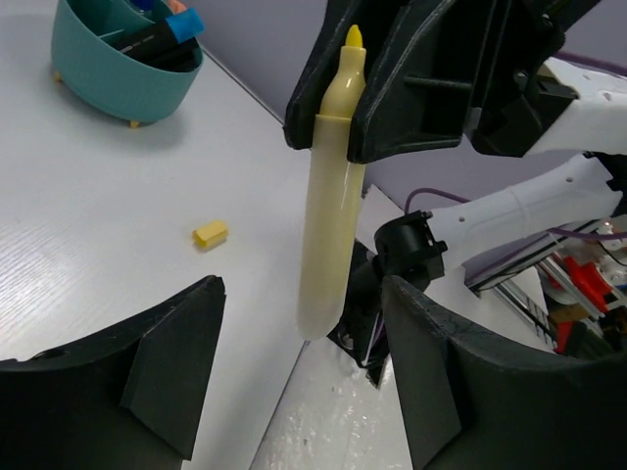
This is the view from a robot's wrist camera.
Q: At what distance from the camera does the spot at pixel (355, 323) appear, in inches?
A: I'd estimate 19.9 inches.
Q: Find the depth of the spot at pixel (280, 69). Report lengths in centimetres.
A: Around 70.2 centimetres.
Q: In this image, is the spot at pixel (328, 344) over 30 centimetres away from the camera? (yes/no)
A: yes
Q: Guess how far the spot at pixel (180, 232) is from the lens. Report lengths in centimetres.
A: That's 42.0 centimetres.
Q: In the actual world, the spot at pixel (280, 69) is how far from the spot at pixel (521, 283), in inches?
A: Somewhere around 31.9 inches.
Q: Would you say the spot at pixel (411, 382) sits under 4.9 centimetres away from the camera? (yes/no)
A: no
